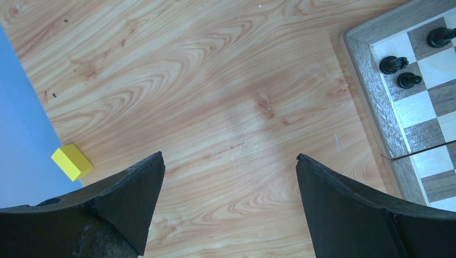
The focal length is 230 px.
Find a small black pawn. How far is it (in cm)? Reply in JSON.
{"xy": [409, 80], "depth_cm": 21.9}
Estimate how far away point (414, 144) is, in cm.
23.7
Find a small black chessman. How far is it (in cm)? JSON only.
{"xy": [441, 36], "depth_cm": 20.9}
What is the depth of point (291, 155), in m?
0.29
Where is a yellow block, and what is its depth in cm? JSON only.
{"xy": [69, 158], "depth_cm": 34.1}
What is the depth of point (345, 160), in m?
0.28
